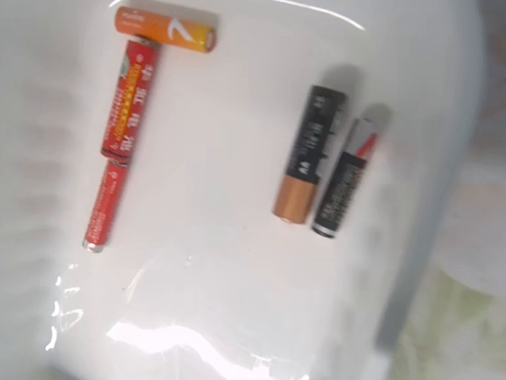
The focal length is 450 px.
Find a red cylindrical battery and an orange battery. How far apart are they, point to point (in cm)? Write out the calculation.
Red cylindrical battery: pixel (115, 171), depth ≈ 20.2 cm
Orange battery: pixel (164, 29), depth ≈ 18.3 cm
Gap across the image ≈ 5.7 cm
Depth gap = 20.2 - 18.3 = 1.9 cm
Straight-line distance = sqrt(gap across the image^2 + depth gap^2) = sqrt(5.7^2 + 1.9^2) = 6.0 cm
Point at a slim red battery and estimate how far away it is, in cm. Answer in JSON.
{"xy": [138, 71], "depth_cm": 18.7}
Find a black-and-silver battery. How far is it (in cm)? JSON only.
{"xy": [363, 135], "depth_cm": 17.1}
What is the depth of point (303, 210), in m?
0.175
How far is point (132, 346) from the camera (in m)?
0.223
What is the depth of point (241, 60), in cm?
18.6
